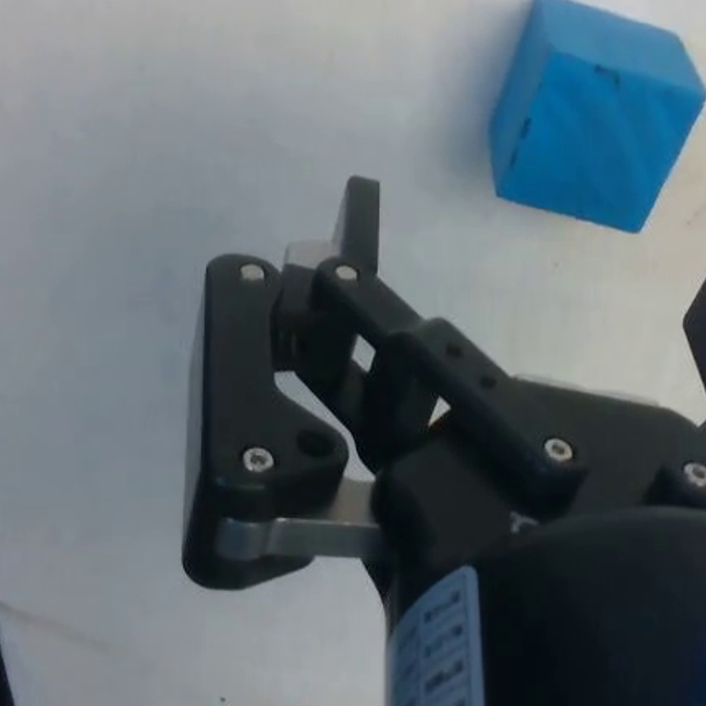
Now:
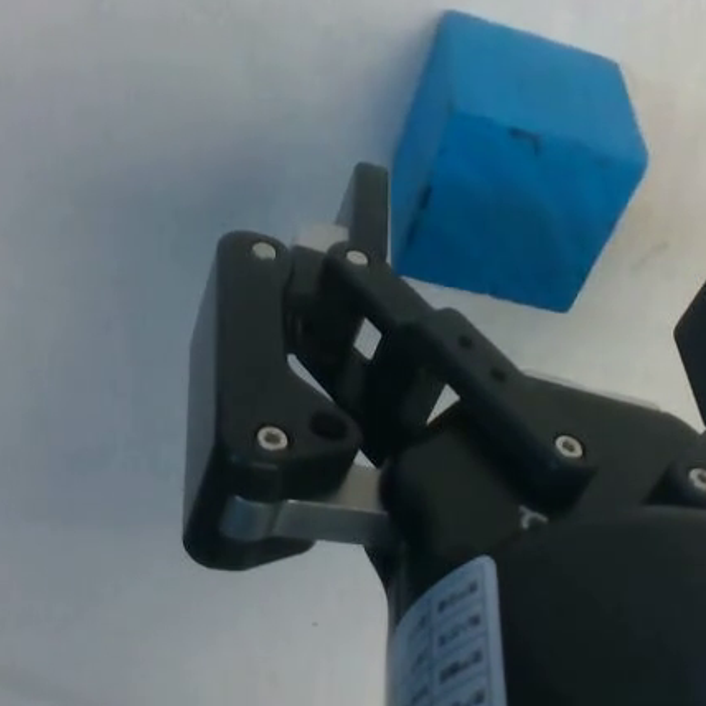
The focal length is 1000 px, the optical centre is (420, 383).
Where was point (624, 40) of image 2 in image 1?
[684, 18]
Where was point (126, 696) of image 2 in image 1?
[206, 653]
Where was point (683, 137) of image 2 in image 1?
out of view
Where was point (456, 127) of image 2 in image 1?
[553, 64]
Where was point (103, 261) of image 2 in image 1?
[238, 209]
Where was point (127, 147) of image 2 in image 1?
[271, 106]
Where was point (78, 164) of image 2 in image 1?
[229, 120]
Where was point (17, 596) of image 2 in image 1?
[122, 540]
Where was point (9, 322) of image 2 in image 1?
[152, 265]
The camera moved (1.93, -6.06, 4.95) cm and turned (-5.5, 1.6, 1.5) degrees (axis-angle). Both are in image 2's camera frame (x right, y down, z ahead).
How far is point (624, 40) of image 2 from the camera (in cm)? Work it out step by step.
In image 1: (684, 18)
Lens distortion: small
Corrected for the turn = (684, 18) rotated by (5.5, -1.6, -1.5) degrees = (653, -99)
Parallax in y = -99 − 40 = -139 px
Pixels from centre = -99 − 383 = -482 px
Depth = (focal length × move down − pixels from centre × move ahead) / parallax = (1000 × (-6.06) − (-482) × 4.95) / (-139) = (-6060 − (-2385.9)) / (-139) = -3674.1 / (-139) = 26.4 cm
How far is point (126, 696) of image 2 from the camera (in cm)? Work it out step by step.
In image 1: (206, 653)
Lens distortion: small
Corrected for the turn = (206, 653) rotated by (5.5, -1.6, -1.5) degrees = (187, 559)
Parallax in y = 559 − 696 = -137 px
Pixels from centre = 559 − 383 = 176 px
Depth = (focal length × move down − pixels from centre × move ahead) / parallax = (1000 × (-6.06) − 176 × 4.95) / (-137) = (-6060 − 871.2) / (-137) = -6931.2 / (-137) = 50.6 cm
